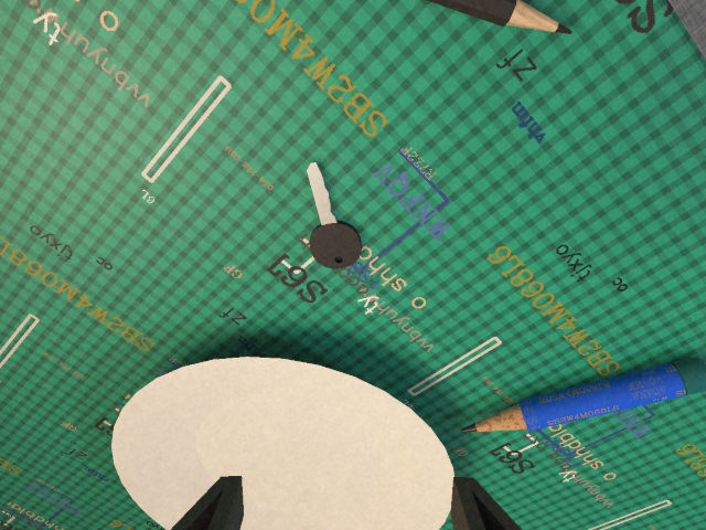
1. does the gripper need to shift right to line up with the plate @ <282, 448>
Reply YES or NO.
NO
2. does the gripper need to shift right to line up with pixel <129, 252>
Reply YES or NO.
NO
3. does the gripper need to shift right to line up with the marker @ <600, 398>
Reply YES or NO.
YES
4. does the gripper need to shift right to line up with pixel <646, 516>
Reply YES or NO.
YES
